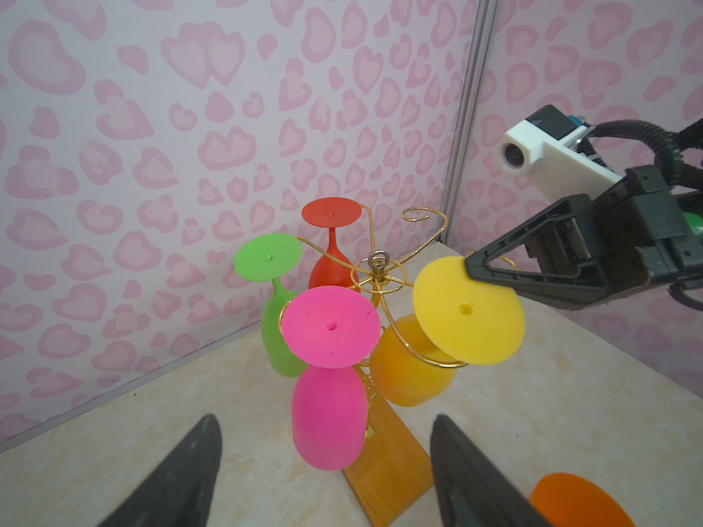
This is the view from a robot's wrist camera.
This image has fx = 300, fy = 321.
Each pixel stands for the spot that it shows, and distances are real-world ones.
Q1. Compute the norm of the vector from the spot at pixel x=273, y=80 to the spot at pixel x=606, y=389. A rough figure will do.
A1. About 31 inches.

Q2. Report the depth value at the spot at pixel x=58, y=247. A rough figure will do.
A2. About 16 inches.

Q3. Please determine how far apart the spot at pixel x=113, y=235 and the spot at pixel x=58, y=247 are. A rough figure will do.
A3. About 3 inches.

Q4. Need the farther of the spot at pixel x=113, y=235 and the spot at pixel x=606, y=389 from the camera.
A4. The spot at pixel x=606, y=389.

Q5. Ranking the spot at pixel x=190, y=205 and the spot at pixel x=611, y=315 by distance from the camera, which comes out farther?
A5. The spot at pixel x=611, y=315.

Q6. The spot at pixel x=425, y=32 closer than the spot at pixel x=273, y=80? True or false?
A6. False.

